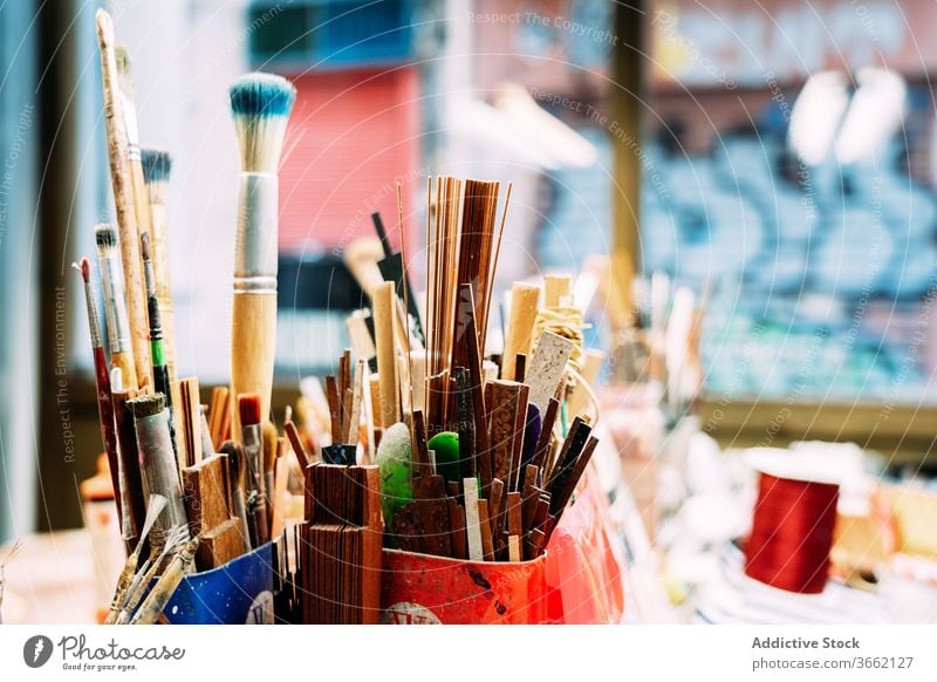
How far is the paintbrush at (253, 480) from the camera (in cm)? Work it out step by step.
Opposite edges: (248, 394), (259, 546)
Physical span across the line of sight ≈ 7.3 cm
Span in the image = √((259 − 248)² + (546 − 394)²) = 152 px
Focal length ≈ 850 px
Distance = focal length × physical span ÷ span in the image = 850 × 7.3 ÷ 152 = 40.8 cm
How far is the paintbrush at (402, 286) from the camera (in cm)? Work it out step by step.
Opposite edges: (377, 211), (418, 338)
Physical span across the line of sight ≈ 6.8 cm
Span in the image = √((418 − 377)² + (338 − 211)²) = 133 px
Distance = focal length × physical span ÷ span in the image = 850 × 6.8 ÷ 133 = 43.5 cm
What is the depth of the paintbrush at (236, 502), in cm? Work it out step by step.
Opposite edges: (226, 440), (251, 548)
Physical span across the line of sight ≈ 5.2 cm
Span in the image = √((251 − 226)² + (548 − 440)²) = 111 px
Distance = focal length × physical span ÷ span in the image = 850 × 5.2 ÷ 111 = 39.8 cm
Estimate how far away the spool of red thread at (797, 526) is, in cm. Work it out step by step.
Opposite edges: (800, 478), (781, 590)
Physical span across the line of sight ≈ 8.3 cm
Span in the image = √((800 − 781)² + (590 − 478)²) = 114 px
Distance = focal length × physical span ÷ span in the image = 850 × 8.3 ÷ 114 = 61.9 cm
